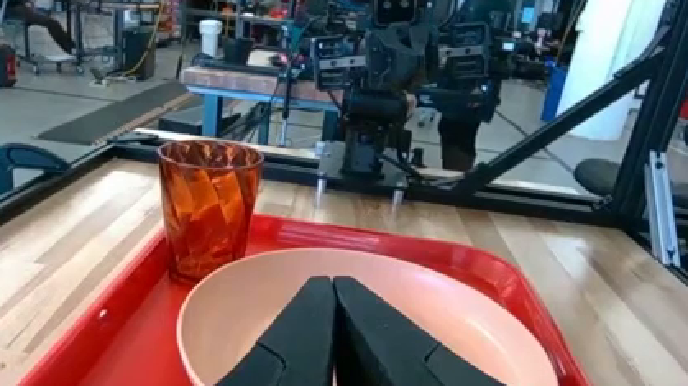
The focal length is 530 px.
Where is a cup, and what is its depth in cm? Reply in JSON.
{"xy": [230, 165], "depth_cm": 48.3}
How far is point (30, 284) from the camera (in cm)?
44.6
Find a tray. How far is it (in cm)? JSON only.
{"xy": [110, 367], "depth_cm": 35.2}
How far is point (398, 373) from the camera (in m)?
0.067
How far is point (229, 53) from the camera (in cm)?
207.0
